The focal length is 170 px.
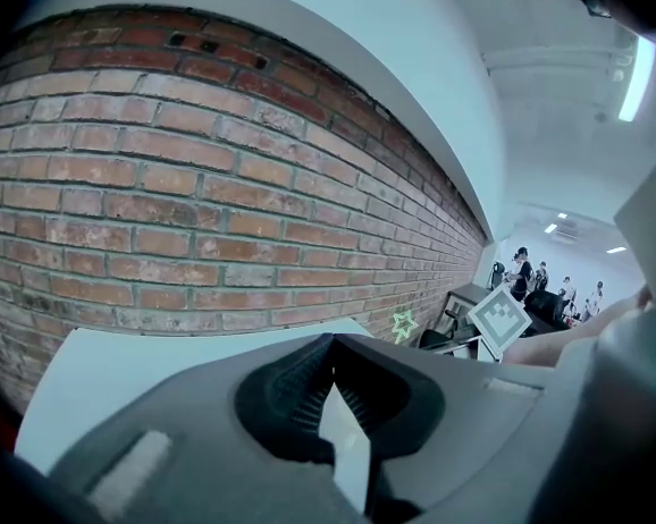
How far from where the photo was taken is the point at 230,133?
0.825 ft

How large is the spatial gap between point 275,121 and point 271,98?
5.6 cm

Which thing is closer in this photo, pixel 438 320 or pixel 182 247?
pixel 182 247

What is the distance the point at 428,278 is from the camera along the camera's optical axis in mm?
948

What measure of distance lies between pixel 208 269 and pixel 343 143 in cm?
43.8

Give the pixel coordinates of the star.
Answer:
(403, 324)

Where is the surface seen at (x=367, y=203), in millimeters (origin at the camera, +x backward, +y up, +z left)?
(-493, 177, -119)

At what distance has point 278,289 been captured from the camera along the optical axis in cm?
42.0

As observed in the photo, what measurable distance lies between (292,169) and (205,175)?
178 mm

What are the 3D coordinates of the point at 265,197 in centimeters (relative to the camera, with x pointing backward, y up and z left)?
(-33.3, 13.4, 13.2)

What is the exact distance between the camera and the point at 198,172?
9.71 inches

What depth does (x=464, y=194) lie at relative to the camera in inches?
31.33

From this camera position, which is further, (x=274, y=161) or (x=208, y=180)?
(x=274, y=161)

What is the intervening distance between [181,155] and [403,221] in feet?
2.27

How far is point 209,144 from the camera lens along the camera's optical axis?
0.24 metres

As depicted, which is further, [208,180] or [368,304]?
[368,304]

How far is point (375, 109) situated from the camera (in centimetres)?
39.3

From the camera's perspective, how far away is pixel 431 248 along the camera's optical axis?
2.786 ft
